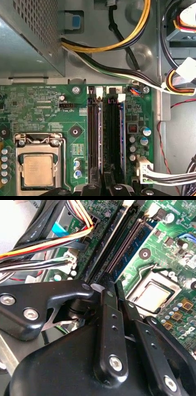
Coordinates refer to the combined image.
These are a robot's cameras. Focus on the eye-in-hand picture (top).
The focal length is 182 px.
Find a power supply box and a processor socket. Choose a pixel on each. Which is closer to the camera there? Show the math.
Power supply box: at (4, 29), depth ≈ 7.0 cm
Processor socket: at (38, 163), depth ≈ 18.3 cm
Depths: 7.0 < 18.3
Answer: power supply box
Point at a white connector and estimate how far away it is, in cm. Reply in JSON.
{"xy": [143, 167], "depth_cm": 16.5}
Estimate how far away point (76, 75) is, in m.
0.200
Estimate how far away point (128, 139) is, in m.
0.180
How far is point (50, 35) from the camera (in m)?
0.132
